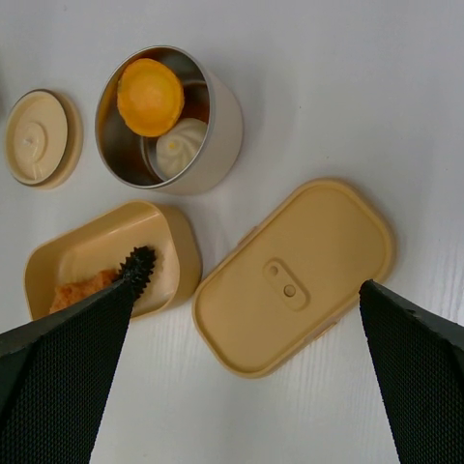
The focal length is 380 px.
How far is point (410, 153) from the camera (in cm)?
28.3
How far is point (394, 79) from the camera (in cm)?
28.8
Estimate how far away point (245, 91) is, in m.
0.337
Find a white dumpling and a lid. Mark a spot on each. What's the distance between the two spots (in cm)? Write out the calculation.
White dumpling: at (179, 145), depth ≈ 31.4 cm
Lid: at (293, 277), depth ≈ 31.0 cm
Offset in the image plane ≈ 14.4 cm
Depth offset = 31.4 − 31.0 = 0.4 cm
Straight-line distance = √(offset in the image plane² + depth offset²) = √(14.4² + 0.4²) = 14.4 cm
